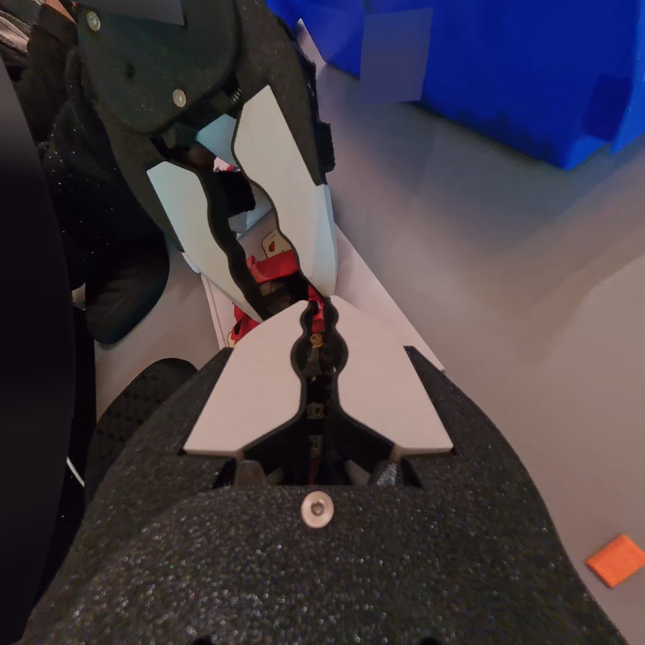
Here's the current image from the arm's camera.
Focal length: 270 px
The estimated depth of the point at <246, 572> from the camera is 42 mm.
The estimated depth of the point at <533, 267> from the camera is 131 mm.
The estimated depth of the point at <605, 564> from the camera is 91 mm.
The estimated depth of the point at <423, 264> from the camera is 159 mm.
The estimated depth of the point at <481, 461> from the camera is 61 mm.
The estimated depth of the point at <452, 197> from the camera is 163 mm.
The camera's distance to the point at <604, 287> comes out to 116 mm.
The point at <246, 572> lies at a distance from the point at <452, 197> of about 189 mm.
